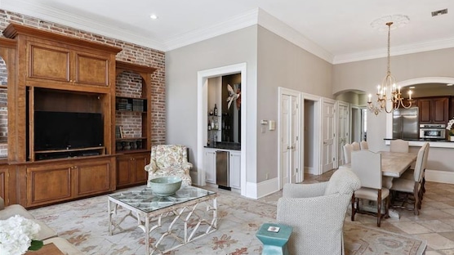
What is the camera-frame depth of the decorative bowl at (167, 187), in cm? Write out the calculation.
Edges: (149, 185), (181, 185)
Physical span parallel to the image plane ≈ 37.4 cm
Span in pixels = 181 − 149 = 32 px
Focal length ≈ 250 px
Depth = focal length × physical span / span in pixels = 250 × 37.4 / 32 = 292.2 cm
